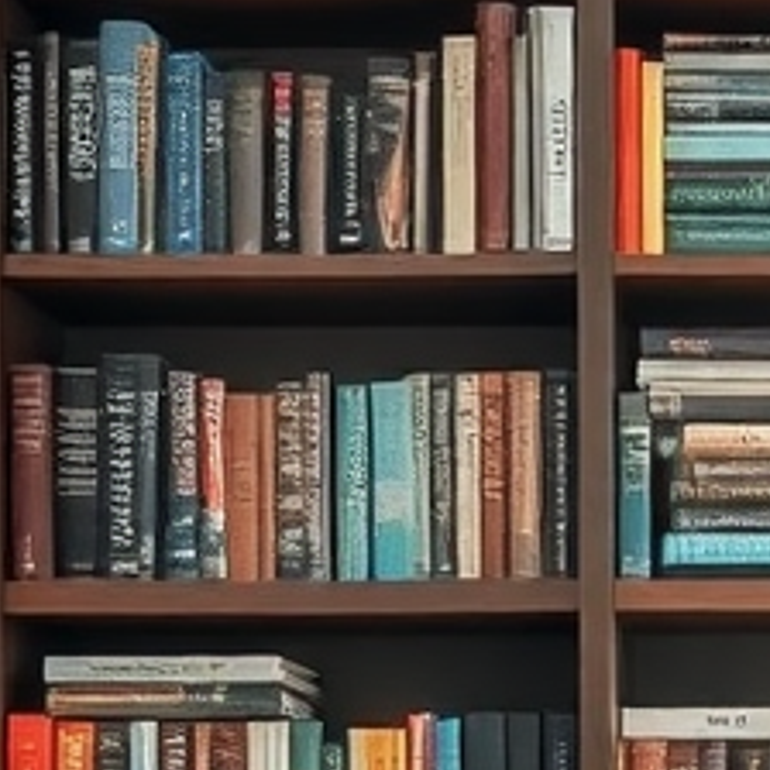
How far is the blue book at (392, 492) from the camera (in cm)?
347.7
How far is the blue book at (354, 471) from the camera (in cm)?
347.9
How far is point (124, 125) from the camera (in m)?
3.457
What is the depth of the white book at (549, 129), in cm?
345.7
